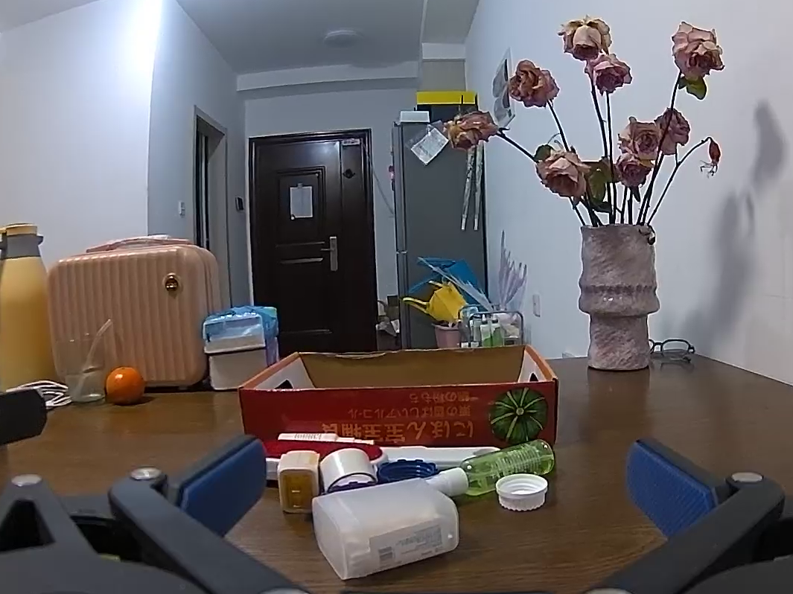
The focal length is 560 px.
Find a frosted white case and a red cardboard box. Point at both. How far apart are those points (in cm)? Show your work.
Frosted white case: at (384, 526), depth ≈ 32.8 cm
Red cardboard box: at (399, 403), depth ≈ 54.8 cm
Gap in the image plane ≈ 4.3 cm
Depth gap = 54.8 - 32.8 = 22.0 cm
Distance = √(gap in the image plane² + depth gap²) = √(4.3² + 22.0²) = 22.4 cm
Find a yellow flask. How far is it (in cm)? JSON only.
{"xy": [19, 310], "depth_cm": 77.6}
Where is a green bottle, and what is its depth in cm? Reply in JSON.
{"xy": [511, 463], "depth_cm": 45.7}
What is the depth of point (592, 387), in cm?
78.6
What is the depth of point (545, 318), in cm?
219.7
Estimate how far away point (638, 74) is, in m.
1.155
